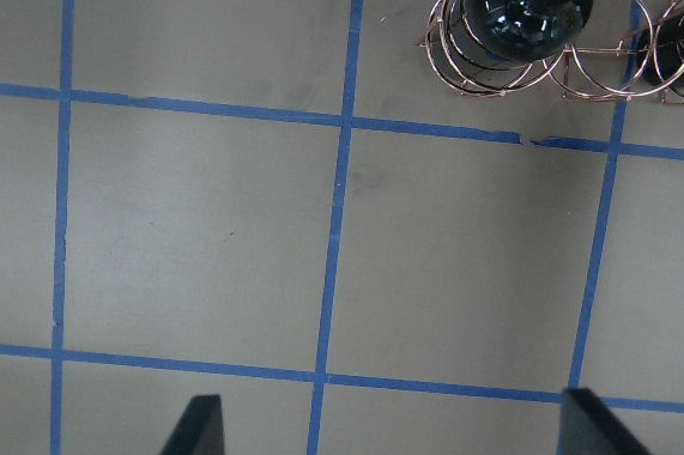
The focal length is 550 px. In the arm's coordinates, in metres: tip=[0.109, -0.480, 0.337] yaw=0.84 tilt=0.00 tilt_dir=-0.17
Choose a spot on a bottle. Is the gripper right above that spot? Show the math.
Bottle: pixel (524, 2)
Spot straight below the gripper: (361, 229)
Offset right in the image ≈ 0.085 m
Offset up in the image ≈ 0.150 m
Image right, in the arm's axes = (cos(yaw), sin(yaw)) = (cos(0.84), sin(0.84)) = (0.667, 0.745)
Image up, in the arm's axes = (-sin(yaw), cos(yaw)) = (-0.745, 0.667)
Move = offset right * image right + offset up * image up = 0.085 * (0.667, 0.745) + 0.150 * (-0.745, 0.667) = (-0.055, 0.163) m
Goal = tip + move = (0.109, -0.480) + (-0.055, 0.163) = (0.054, -0.317) m
Length of the move = sqrt((-0.055)^2 + 0.163^2) = 0.172 m
Lined up (within 0.02 m)? 0.172 >= 0.02, so no
